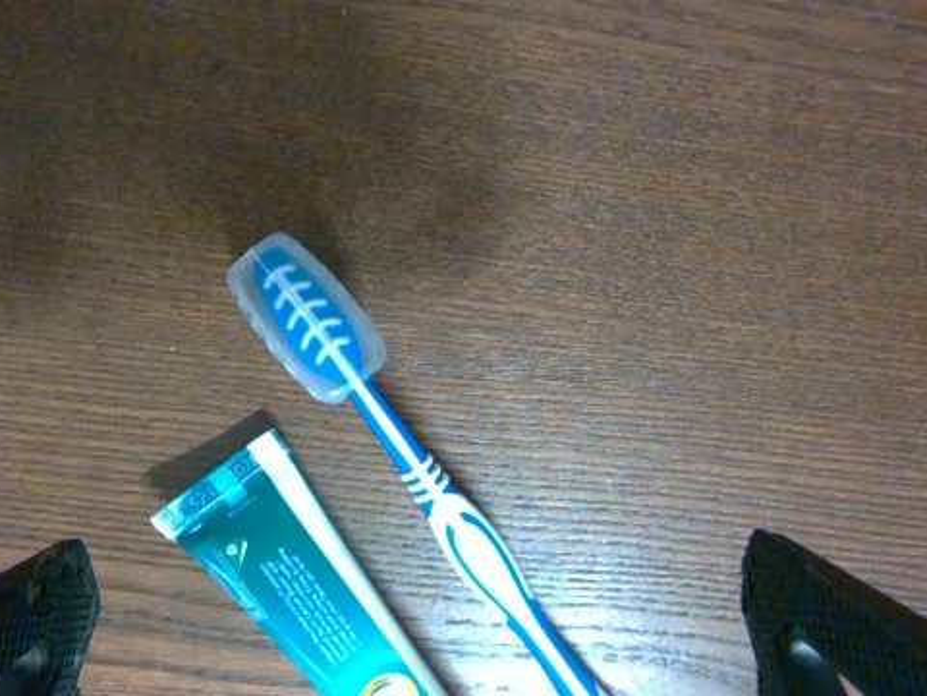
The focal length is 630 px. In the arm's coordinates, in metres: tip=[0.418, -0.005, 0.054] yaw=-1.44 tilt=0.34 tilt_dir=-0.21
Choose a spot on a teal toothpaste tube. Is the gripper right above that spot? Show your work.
Teal toothpaste tube: pixel (244, 521)
Where the gripper would land: (368, 460)
Offset right in the picture ≈ -0.029 m
Offset up in the picture ≈ -0.011 m
Picture right, in the arm's axes = (cos(yaw), sin(yaw)) = (cos(-1.44), sin(-1.44)) = (0.130, -0.991)
Picture up, in the arm's axes = (-sin(yaw), cos(yaw)) = (0.991, 0.130)
Move = offset right × picture right + offset up × picture up = -0.029 × (0.130, -0.991) + (-0.011) × (0.991, 0.130) = (-0.015, 0.027) m
New position = tip + move = (0.418, -0.005) + (-0.015, 0.027) = (0.403, 0.022) m
Distance to move = √((-0.015)² + 0.027²) = 0.031 m
Lined up (within 0.02 m)? 0.031 ≥ 0.02, so no
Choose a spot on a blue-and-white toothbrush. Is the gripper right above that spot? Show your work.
Blue-and-white toothbrush: pixel (313, 327)
Where the gripper would land: (368, 460)
Offset right in the picture ≈ -0.013 m
Offset up in the picture ≈ 0.034 m
Picture right, in the arm's axes = (cos(yaw), sin(yaw)) = (cos(-1.44), sin(-1.44)) = (0.130, -0.991)
Picture up, in the arm's axes = (-sin(yaw), cos(yaw)) = (0.991, 0.130)
Move = offset right × picture right + offset up × picture up = -0.013 × (0.130, -0.991) + 0.034 × (0.991, 0.130) = (0.032, 0.017) m
New position = tip + move = (0.418, -0.005) + (0.032, 0.017) = (0.450, 0.012) m
Distance to move = √(0.032² + 0.017²) = 0.036 m
Lined up (within 0.02 m)? 0.036 ≥ 0.02, so no
